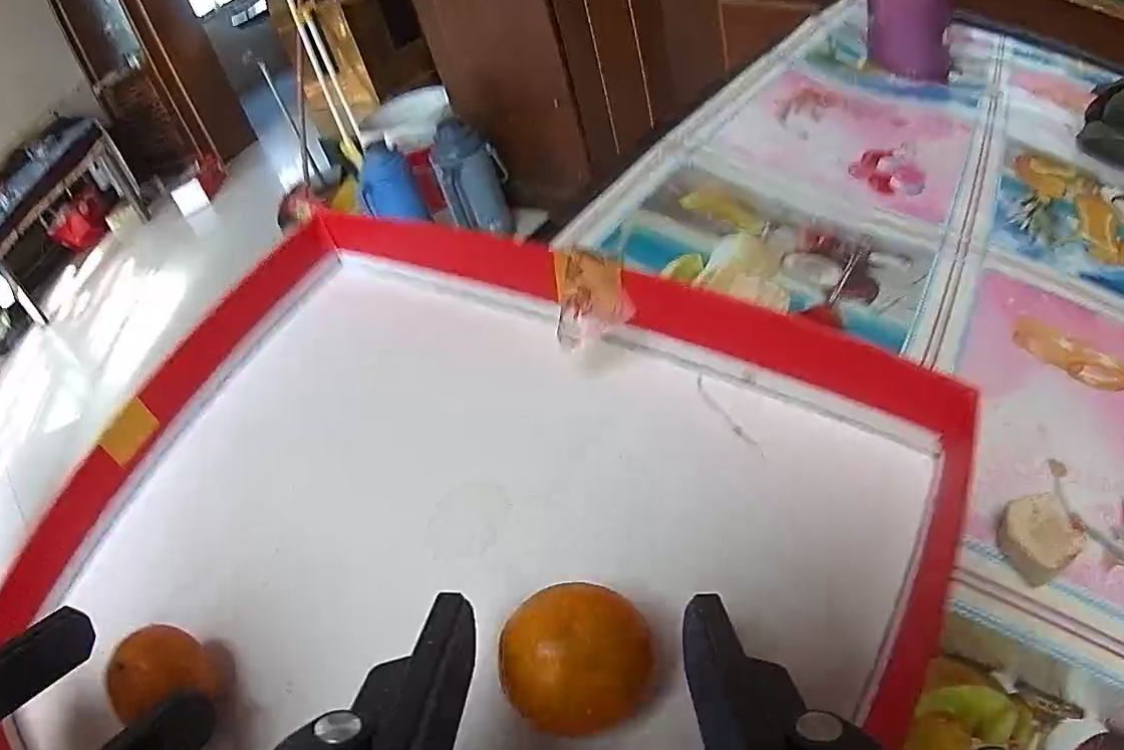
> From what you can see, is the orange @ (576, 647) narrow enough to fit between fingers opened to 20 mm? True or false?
False
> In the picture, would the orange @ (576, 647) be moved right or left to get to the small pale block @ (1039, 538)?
Right
